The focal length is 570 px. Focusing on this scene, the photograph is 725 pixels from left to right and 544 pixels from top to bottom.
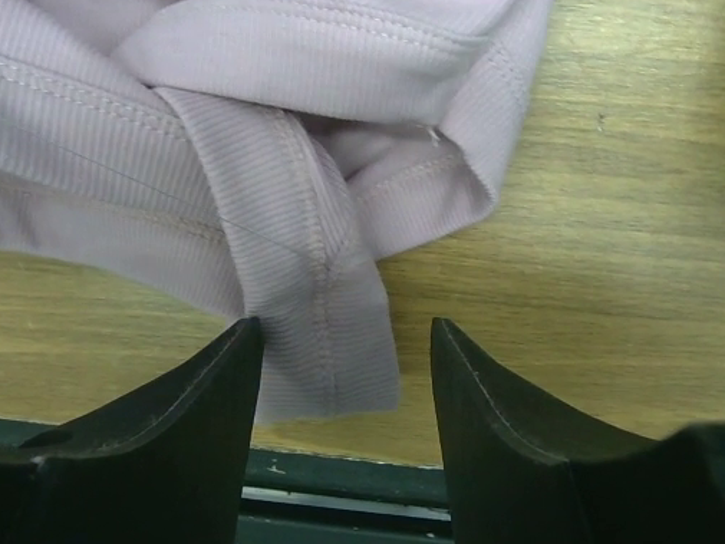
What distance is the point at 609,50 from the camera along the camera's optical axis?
0.526 ft

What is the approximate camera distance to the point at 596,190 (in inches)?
6.77

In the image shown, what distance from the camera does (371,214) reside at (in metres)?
0.18

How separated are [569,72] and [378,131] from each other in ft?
0.19

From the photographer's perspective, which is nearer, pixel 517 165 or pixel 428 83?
pixel 428 83

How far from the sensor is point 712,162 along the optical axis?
167 millimetres

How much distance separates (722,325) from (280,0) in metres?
0.17

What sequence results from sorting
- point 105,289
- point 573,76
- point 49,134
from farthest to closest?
1. point 105,289
2. point 573,76
3. point 49,134

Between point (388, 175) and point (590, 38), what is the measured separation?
2.79 inches

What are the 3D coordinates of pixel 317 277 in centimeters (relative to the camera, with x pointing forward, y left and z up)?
(15.0, 1.2, -0.1)

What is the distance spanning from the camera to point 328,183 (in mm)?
142

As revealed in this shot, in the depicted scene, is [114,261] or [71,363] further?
[71,363]

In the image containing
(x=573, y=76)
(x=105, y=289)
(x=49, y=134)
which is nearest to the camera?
(x=49, y=134)

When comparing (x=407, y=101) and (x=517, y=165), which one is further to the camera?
(x=517, y=165)

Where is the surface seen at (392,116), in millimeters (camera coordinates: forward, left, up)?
(135, -7, 37)

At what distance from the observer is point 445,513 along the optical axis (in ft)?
0.70

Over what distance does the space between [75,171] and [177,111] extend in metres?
0.03

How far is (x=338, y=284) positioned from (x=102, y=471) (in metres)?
0.10

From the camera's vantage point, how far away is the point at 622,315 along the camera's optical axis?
18.3 centimetres

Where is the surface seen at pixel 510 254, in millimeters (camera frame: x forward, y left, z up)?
(180, -47, 6)

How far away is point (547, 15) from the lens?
0.450ft

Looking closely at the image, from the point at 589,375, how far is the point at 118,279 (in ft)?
0.54

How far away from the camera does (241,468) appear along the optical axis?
127 millimetres
